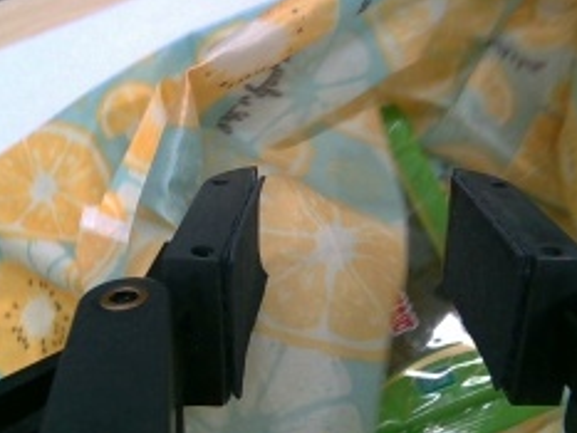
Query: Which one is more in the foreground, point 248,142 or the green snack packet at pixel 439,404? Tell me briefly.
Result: Looks like the green snack packet at pixel 439,404.
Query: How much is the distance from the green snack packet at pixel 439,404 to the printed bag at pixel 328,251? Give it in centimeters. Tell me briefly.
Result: I'd say 6.6 centimetres.
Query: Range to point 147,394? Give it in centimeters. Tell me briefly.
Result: Roughly 5.8 centimetres from the viewpoint.
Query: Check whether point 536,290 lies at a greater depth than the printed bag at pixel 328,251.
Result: nope
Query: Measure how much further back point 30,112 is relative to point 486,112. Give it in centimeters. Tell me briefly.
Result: Point 30,112 sits 8.0 centimetres further back.
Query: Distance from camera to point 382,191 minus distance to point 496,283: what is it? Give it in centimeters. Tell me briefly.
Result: It's 13.6 centimetres farther away.
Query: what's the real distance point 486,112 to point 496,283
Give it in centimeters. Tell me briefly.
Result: Straight line: 15.8 centimetres.
